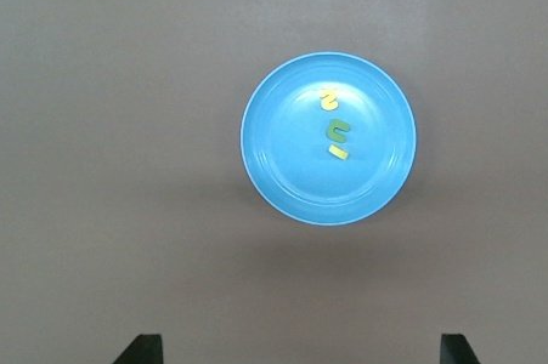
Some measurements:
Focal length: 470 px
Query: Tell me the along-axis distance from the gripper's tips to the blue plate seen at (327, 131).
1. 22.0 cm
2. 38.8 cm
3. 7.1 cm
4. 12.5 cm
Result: 2.
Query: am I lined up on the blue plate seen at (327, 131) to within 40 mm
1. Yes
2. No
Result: 2.
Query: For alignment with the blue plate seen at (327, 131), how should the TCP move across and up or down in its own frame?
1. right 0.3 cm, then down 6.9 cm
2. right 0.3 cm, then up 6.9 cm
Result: 2.
